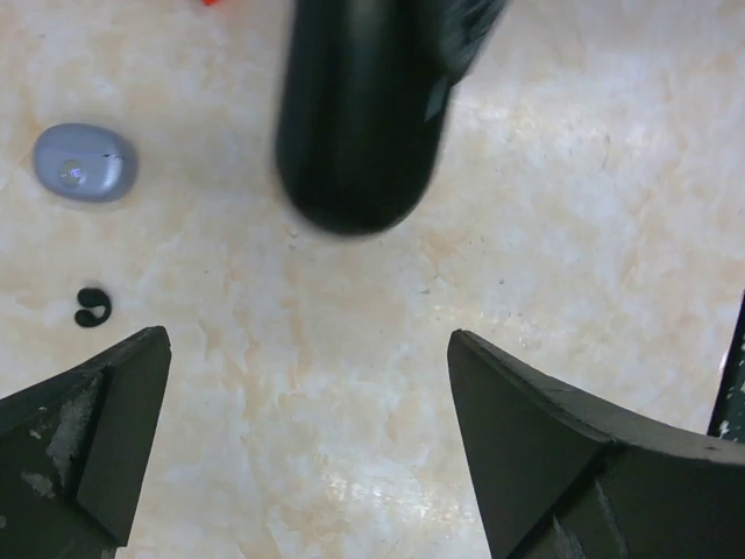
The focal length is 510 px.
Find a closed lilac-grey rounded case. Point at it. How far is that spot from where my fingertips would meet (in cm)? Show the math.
Where the fingertips would meet: pixel (303, 345), depth ≈ 14.9 cm
Closed lilac-grey rounded case: pixel (85, 162), depth ≈ 30.4 cm
Forward = object depth − fingertip depth = 30.4 − 14.9 = 15.5 cm
Right of the fingertips ≈ -13.3 cm
Down from the fingertips ≈ -9.0 cm
Total distance = √(forward² + right² + down²) = √(15.5² + (-13.3)² + (-9.0)²) = 22.3 cm
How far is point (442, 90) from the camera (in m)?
0.095
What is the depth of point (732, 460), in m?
0.056
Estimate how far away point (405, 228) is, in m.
0.309
